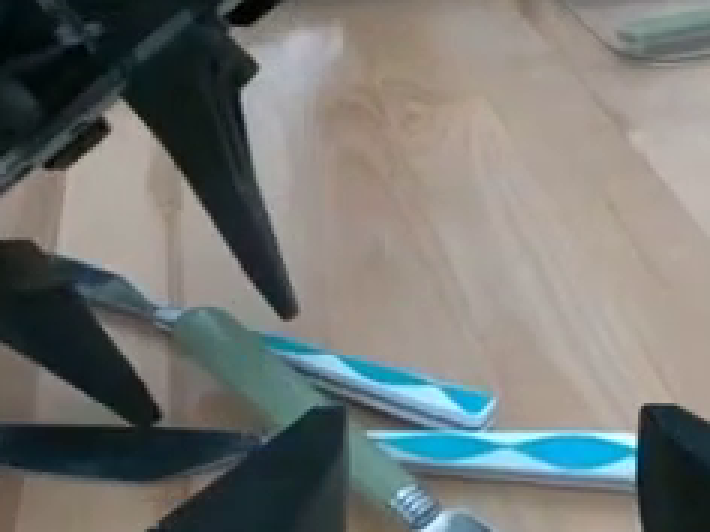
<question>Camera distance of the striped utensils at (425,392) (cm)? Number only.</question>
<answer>28.1</answer>
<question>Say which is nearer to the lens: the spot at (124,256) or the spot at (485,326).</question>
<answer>spot at (485,326)</answer>
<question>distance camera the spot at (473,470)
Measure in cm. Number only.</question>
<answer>26.1</answer>
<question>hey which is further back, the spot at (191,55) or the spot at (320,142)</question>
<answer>spot at (320,142)</answer>
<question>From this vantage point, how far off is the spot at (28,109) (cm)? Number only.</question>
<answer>25.5</answer>
